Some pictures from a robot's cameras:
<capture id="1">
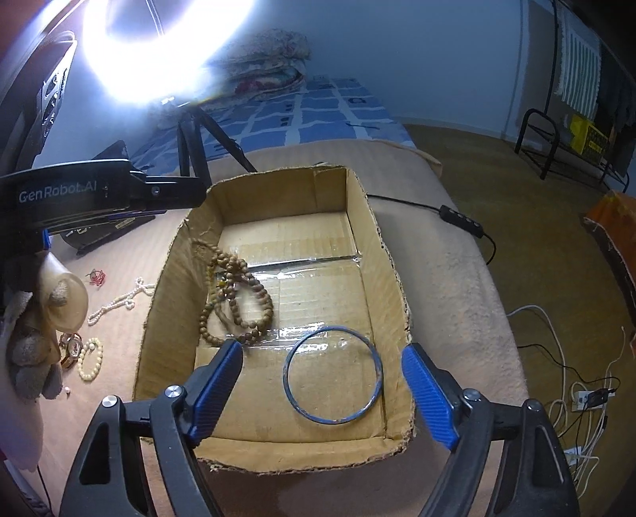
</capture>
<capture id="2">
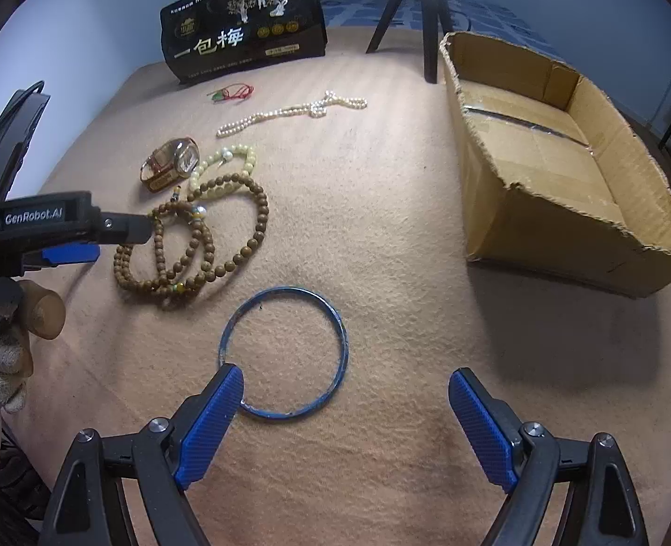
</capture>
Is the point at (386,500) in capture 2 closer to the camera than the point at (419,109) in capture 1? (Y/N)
Y

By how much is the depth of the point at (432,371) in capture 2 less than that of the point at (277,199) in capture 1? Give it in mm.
143

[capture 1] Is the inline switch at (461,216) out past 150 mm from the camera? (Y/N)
Y

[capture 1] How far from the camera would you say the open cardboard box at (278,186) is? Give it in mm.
259

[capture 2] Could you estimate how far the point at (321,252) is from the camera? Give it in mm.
165

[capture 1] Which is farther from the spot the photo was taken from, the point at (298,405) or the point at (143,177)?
point at (298,405)

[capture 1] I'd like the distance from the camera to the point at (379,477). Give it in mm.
129

